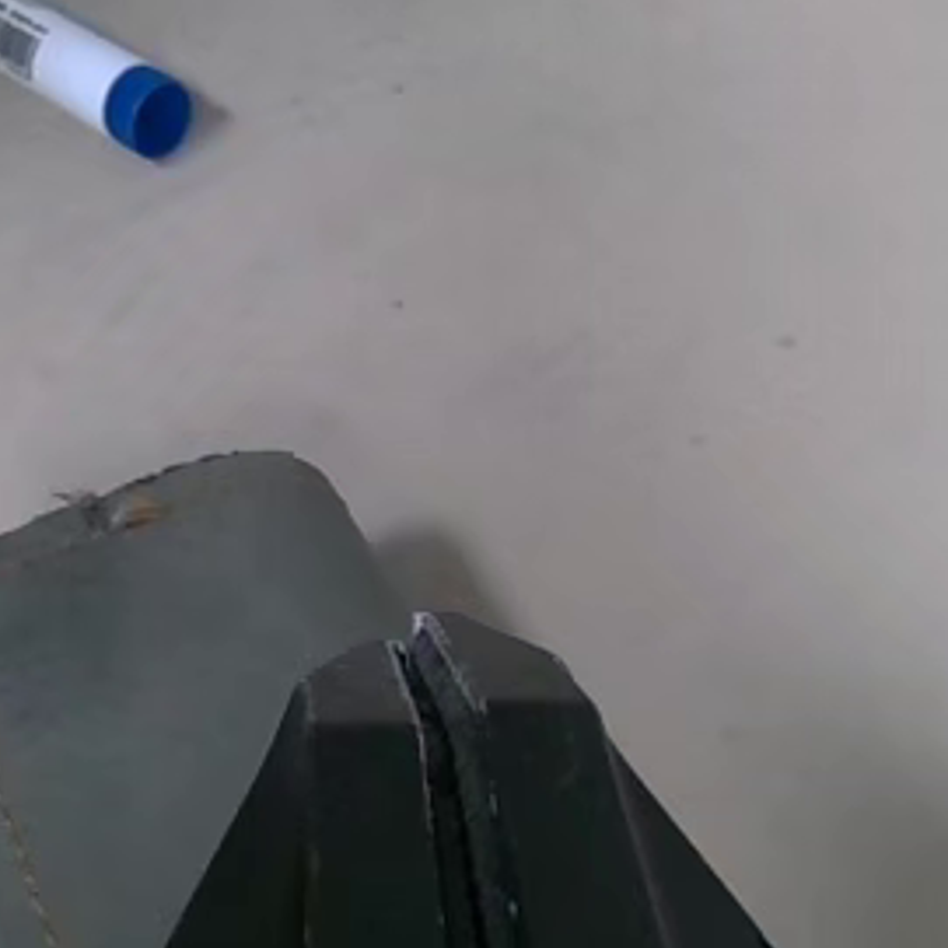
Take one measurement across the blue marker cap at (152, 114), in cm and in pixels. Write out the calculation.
Actual span ≈ 1.4 cm
Endpoints: (109, 88), (184, 133)
Span in pixels = √((184 - 109)² + (133 - 88)²) = 87 px
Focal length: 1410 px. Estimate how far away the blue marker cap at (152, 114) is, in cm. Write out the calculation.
Distance from the camera = focal length · actual span / span in pixels = 1410 · 1.4 / 87 = 22.7 cm
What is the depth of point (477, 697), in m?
0.08
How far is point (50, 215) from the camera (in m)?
0.23
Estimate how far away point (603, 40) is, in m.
0.22
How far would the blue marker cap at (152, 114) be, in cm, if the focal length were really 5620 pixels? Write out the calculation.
Distance from the camera = focal length · actual span / span in pixels = 5620 · 1.4 / 87 = 90.4 cm
